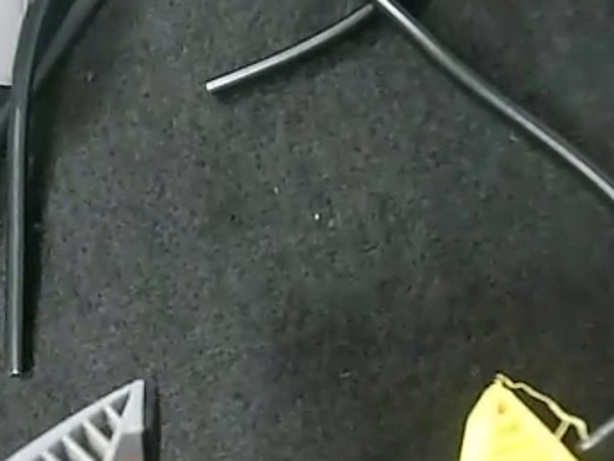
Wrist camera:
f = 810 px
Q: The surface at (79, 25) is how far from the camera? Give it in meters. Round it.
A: 0.17
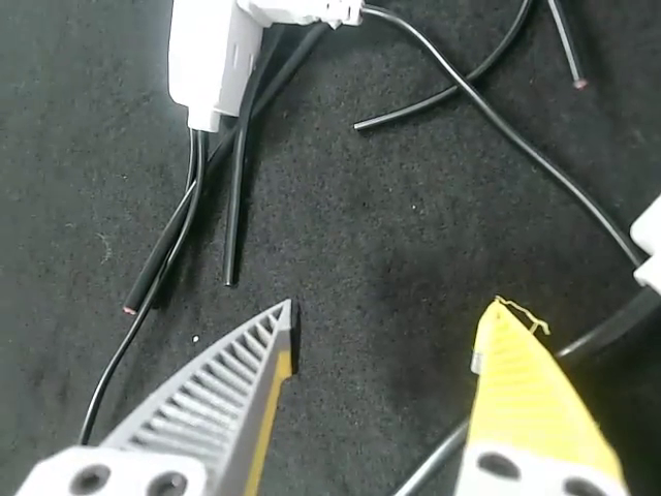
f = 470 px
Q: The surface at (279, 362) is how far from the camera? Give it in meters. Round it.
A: 0.11
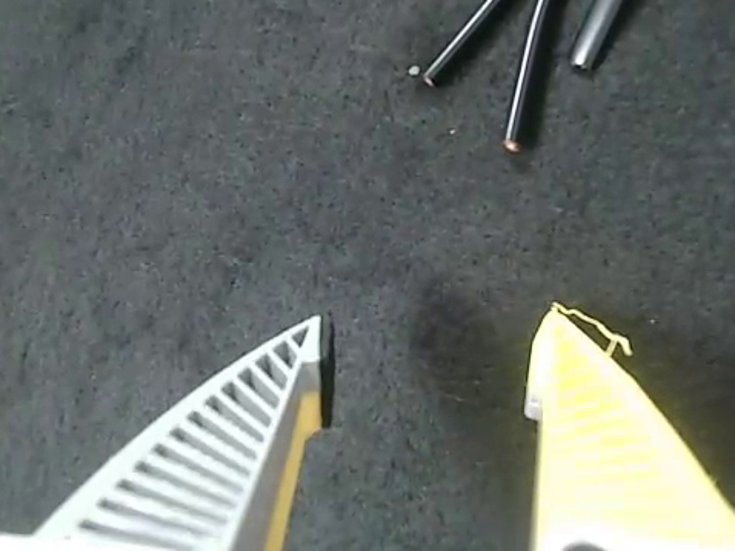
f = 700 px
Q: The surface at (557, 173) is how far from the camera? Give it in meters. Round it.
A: 0.13
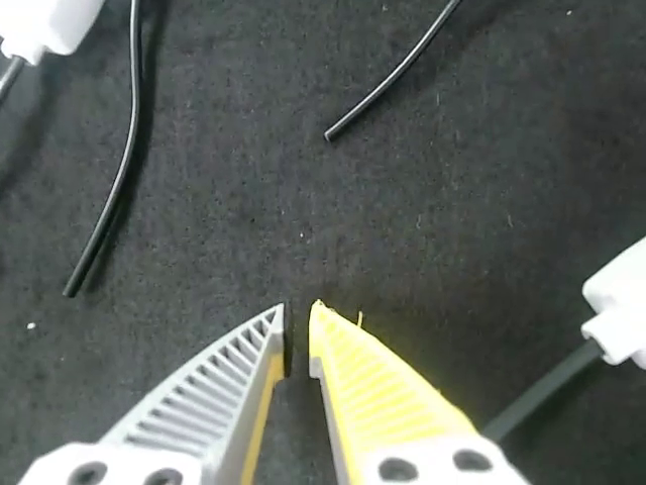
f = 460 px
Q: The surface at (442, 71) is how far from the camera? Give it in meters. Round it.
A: 0.14
